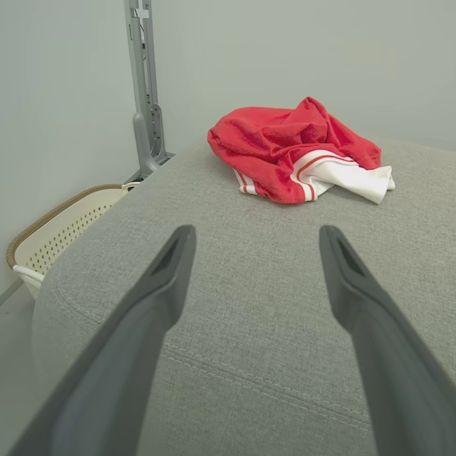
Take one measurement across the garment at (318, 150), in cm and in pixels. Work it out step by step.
True span ≈ 20.6 cm
Endpoints: (213, 150), (380, 150)
Span in pixels = 380 - 213 = 167 px
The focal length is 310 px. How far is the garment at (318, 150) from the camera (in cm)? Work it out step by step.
Depth = focal length × true span / span in pixels = 310 × 20.6 / 167 = 38.2 cm
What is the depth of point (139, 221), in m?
0.310
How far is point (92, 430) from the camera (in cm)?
5.4
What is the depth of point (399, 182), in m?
0.378
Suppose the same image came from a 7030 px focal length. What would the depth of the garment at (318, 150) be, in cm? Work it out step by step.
Depth = focal length × true span / span in pixels = 7030 × 20.6 / 167 = 867.2 cm
